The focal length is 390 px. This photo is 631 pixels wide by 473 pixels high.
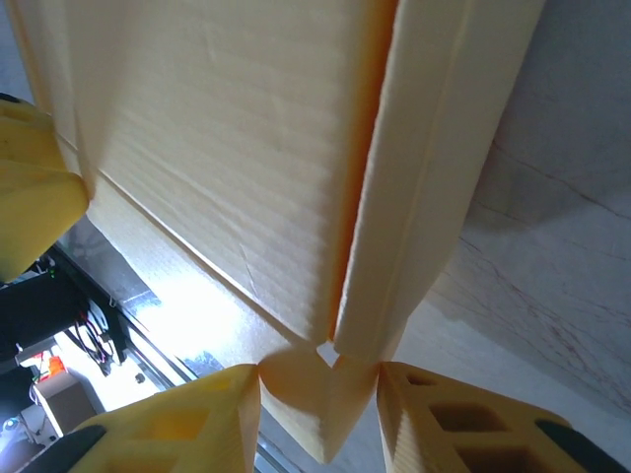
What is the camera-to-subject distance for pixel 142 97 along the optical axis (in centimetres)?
8.9

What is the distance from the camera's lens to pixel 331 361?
0.259ft

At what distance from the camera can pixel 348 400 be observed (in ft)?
0.286

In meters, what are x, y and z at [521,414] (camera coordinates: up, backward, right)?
(-0.030, -0.064, 0.035)

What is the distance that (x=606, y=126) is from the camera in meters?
0.067

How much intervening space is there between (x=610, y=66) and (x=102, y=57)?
0.356 feet

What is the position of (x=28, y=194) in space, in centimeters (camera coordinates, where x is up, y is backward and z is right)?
(1.4, -12.2, -9.0)

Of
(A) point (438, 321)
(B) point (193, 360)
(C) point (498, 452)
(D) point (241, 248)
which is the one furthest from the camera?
(B) point (193, 360)

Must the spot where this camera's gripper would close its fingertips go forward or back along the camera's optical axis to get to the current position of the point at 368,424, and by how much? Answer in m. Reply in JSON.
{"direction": "forward", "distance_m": 0.052}

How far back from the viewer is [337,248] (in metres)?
0.063

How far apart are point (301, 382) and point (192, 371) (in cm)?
20.1

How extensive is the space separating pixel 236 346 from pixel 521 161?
3.13 inches

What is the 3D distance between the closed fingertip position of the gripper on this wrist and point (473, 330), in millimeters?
43

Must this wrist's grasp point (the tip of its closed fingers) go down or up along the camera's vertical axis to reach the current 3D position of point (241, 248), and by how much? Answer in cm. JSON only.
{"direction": "up", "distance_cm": 3.3}

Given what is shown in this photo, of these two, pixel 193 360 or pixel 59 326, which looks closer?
pixel 193 360

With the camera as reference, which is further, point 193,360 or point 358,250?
point 193,360

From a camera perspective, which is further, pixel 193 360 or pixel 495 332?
pixel 193 360

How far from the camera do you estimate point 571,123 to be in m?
0.070

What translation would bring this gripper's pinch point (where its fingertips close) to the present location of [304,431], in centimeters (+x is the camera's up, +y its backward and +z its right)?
(-1.2, -0.1, -0.3)

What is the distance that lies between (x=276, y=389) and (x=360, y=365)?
24 millimetres

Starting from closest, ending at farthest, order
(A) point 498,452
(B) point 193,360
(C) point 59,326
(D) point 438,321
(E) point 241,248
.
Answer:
(A) point 498,452, (E) point 241,248, (D) point 438,321, (B) point 193,360, (C) point 59,326

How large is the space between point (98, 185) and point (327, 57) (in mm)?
109

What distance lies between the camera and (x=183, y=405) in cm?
7.1

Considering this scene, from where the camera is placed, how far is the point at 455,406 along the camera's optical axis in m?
0.071

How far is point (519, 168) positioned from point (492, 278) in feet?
0.088

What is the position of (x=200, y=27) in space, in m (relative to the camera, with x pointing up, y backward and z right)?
(0.036, -0.066, -0.019)

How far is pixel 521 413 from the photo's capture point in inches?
2.55
